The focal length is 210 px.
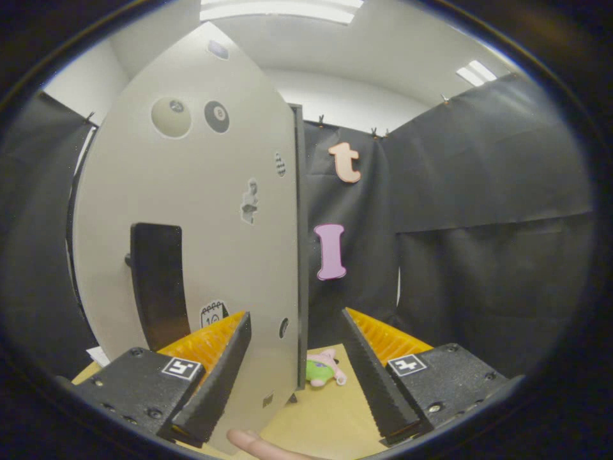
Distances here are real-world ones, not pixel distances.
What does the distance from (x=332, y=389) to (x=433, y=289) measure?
0.727 metres

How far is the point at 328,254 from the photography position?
1.018m

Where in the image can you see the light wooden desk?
(318, 414)

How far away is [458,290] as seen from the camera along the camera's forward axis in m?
0.743

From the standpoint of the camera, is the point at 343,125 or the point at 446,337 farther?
the point at 343,125

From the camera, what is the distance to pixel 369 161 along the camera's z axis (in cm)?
116.4

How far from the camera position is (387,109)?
137.0 centimetres

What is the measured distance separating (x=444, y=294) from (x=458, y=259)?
0.711 ft

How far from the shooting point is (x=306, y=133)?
106.3 centimetres

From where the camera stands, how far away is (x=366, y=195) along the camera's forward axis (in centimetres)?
113.0

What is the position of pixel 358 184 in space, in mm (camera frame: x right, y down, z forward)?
(293, -288, 1122)

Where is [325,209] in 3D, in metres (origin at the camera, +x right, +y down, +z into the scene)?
(0.096, -0.120, 1.048)

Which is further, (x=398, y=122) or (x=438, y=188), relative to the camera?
(x=398, y=122)

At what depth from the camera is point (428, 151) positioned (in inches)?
35.25

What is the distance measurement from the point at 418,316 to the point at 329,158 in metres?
1.105

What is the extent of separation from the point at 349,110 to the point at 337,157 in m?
0.552

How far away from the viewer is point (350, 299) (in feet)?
3.439

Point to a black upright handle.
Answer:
[158,284]
